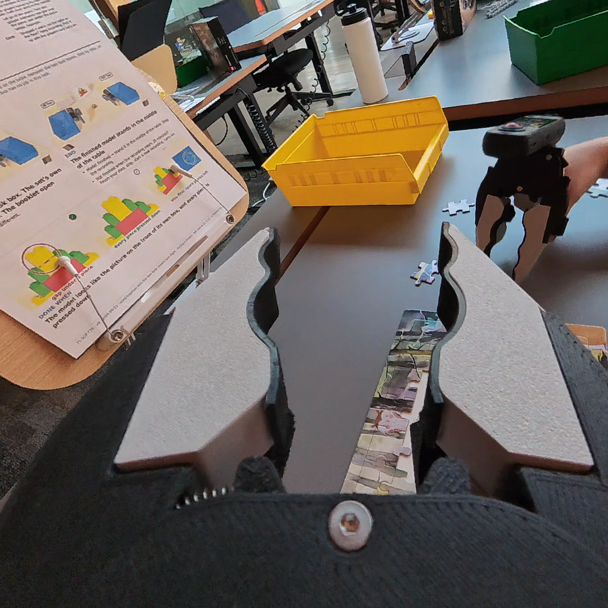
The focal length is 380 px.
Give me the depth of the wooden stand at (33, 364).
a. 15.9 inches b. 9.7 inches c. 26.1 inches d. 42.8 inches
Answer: a
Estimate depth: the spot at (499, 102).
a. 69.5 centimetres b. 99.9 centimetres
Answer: a
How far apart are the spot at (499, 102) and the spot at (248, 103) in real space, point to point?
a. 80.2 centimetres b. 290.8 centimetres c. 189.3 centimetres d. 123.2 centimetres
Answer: c
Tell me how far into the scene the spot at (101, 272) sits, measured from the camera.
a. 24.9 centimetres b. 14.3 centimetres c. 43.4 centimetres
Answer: c
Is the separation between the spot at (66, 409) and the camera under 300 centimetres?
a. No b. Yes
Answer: b
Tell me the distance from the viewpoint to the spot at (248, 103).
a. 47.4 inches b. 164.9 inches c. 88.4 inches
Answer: c
